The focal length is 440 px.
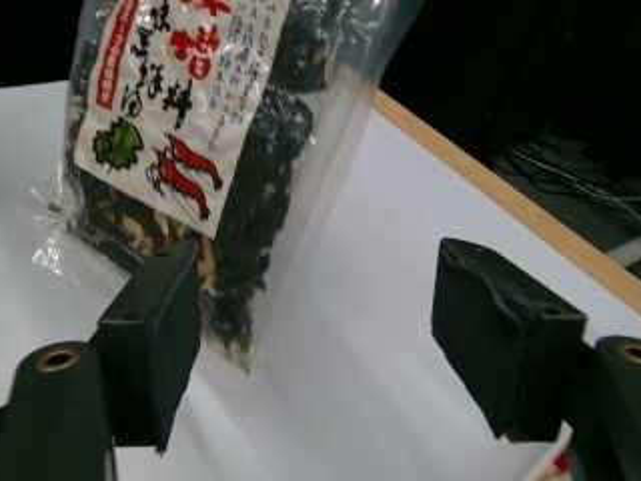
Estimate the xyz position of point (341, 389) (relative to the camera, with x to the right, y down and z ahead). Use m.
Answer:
(0.013, 0.096, 0.283)

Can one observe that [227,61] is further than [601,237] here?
No

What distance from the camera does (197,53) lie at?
0.601ft

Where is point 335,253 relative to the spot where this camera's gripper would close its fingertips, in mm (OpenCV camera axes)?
(14, 4, 253)

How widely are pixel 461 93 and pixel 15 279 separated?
1.592 metres

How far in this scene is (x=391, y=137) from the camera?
514 millimetres

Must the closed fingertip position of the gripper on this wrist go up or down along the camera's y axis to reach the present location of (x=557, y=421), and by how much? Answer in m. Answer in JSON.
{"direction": "down", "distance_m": 0.024}

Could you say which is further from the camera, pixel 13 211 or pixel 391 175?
pixel 391 175

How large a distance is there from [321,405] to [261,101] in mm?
189

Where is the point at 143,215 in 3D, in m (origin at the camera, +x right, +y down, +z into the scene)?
(-0.085, -0.012, 0.202)

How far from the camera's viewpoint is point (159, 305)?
0.231ft

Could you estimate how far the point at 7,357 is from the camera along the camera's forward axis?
250mm

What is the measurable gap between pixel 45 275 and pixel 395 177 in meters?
0.333

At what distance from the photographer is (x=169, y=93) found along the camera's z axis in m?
0.189

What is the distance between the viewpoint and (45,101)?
43.5 cm

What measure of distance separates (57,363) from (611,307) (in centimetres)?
43.5

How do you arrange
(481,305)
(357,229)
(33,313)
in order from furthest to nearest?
(357,229), (33,313), (481,305)

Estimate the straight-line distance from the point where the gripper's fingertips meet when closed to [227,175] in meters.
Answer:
0.088

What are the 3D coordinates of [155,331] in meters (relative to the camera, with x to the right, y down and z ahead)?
(-0.026, 0.014, 0.067)

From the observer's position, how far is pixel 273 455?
0.807 feet

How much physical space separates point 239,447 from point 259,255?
0.128 meters

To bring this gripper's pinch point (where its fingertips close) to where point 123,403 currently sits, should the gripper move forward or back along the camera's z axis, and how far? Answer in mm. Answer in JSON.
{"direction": "back", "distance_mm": 46}

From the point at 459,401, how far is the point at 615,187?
1.947m

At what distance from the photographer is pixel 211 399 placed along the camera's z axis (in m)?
0.261

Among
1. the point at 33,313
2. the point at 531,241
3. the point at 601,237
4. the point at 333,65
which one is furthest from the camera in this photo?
the point at 601,237

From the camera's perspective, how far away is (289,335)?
0.303 m

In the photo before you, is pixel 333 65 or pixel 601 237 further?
pixel 601 237
